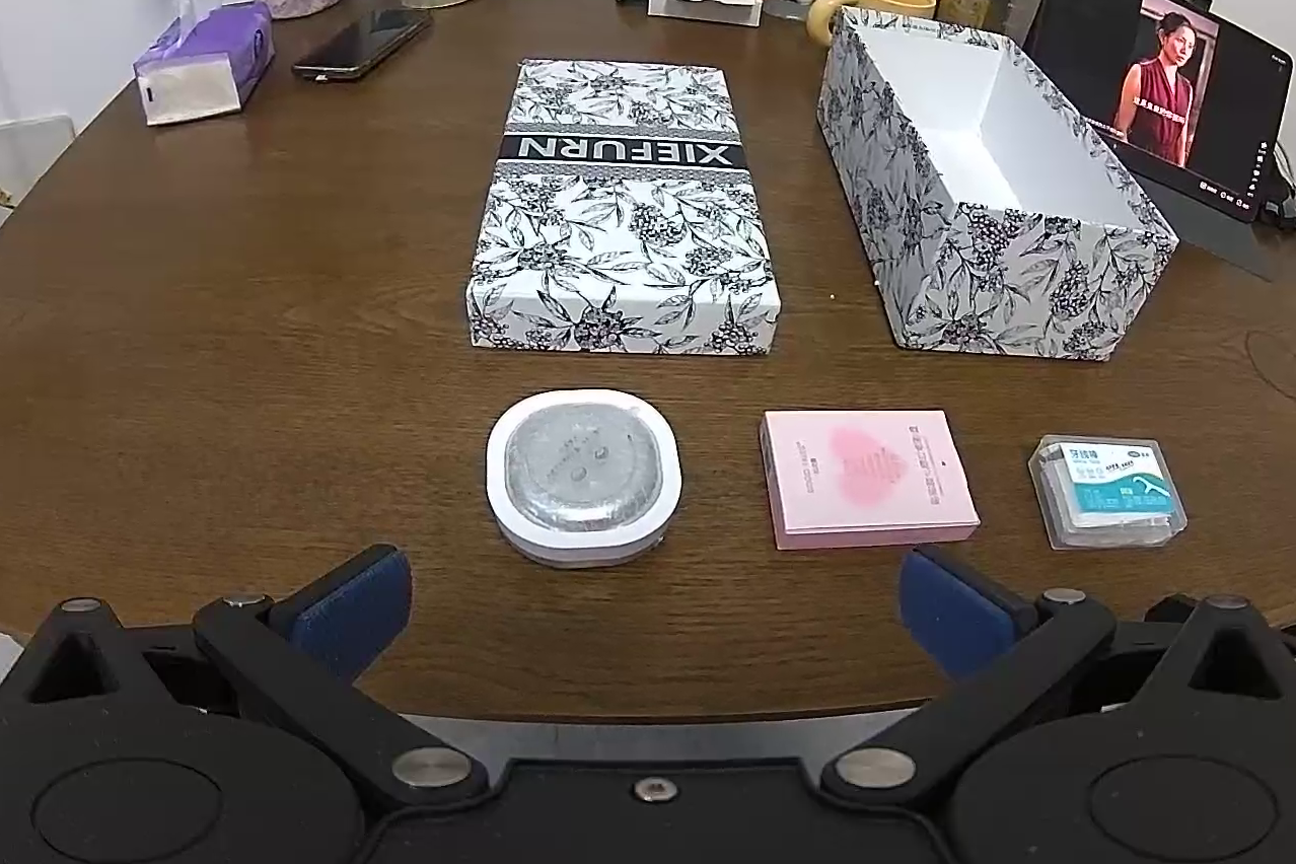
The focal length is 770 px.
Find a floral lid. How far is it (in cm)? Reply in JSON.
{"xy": [624, 205], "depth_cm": 40.1}
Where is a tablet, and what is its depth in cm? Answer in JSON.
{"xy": [1164, 93], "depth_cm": 54.6}
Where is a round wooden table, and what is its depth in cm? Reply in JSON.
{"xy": [231, 347], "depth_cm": 36.1}
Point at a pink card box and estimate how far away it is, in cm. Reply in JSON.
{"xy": [870, 476], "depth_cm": 31.9}
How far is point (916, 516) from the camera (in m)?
0.307
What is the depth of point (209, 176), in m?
0.467
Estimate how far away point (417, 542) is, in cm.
29.8
